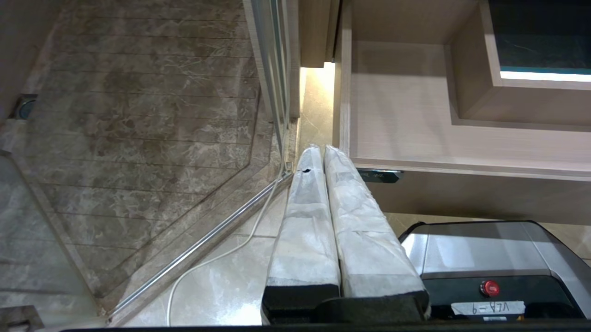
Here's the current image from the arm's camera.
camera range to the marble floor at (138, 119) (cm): 81.3
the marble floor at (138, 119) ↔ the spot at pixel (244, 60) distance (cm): 34.2
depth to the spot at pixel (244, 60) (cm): 88.8
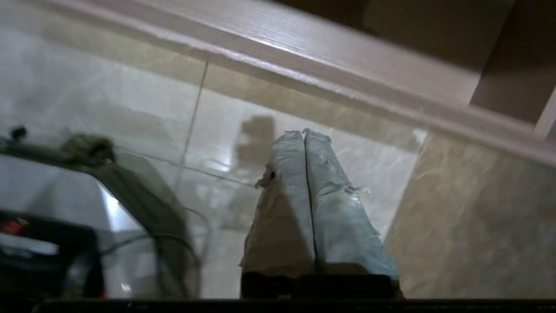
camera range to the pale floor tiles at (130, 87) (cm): 58.7
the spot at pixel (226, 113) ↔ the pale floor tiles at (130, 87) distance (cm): 20.4
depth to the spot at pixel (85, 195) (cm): 46.0
